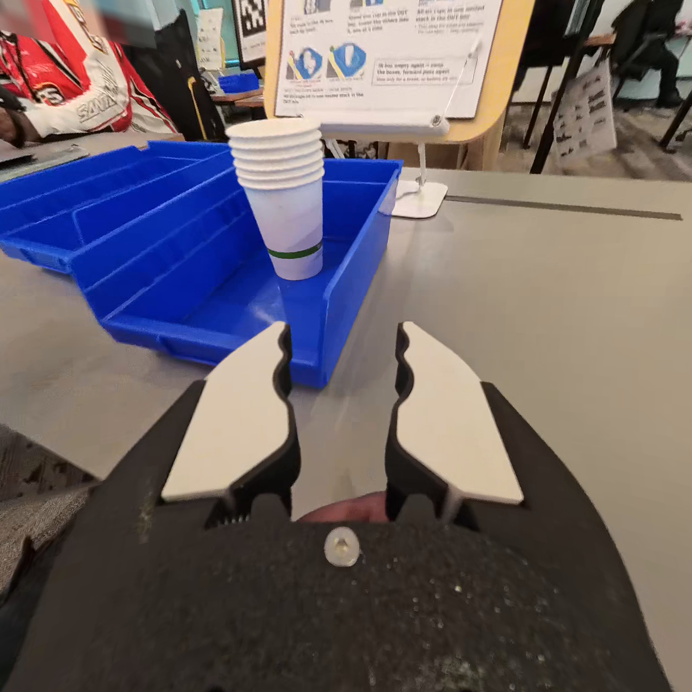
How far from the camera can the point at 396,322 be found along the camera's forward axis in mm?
303

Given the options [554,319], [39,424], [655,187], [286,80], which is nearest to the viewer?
[39,424]

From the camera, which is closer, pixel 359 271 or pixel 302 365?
pixel 302 365

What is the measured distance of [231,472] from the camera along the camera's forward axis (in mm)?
65

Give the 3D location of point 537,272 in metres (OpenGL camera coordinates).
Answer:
(0.230, 0.089, -0.350)

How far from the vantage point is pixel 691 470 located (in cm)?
18.6

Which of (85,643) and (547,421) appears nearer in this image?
(85,643)

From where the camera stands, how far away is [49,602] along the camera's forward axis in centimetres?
4.6

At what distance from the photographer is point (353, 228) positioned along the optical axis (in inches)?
16.38

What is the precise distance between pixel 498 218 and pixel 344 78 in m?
0.299

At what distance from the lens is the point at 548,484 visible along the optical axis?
6.3 cm

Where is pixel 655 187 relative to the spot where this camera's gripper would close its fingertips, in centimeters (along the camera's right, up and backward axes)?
(54.1, 26.7, -36.3)

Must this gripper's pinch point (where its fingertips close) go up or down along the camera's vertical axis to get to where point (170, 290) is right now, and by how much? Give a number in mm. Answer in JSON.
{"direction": "up", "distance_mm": 48}

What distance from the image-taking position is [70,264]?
221 mm

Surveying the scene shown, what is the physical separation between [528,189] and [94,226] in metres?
0.663

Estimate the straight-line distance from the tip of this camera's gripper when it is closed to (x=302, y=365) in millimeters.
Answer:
72

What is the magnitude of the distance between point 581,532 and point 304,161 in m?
0.311

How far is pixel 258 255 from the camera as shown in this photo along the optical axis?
41.5 centimetres

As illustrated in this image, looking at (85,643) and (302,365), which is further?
(302,365)

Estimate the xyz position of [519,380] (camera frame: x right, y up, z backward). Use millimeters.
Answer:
(145, -29, -243)

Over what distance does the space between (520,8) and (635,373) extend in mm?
410

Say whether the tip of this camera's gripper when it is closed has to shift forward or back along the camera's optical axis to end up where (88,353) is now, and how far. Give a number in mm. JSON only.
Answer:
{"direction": "forward", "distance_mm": 150}

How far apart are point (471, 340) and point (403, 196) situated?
0.370 m

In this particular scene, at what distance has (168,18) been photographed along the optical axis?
431.3cm

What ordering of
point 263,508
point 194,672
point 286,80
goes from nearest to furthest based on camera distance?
1. point 194,672
2. point 263,508
3. point 286,80

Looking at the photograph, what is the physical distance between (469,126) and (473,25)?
10.2cm

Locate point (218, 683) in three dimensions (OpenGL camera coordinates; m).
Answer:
(-0.016, -0.042, -0.036)
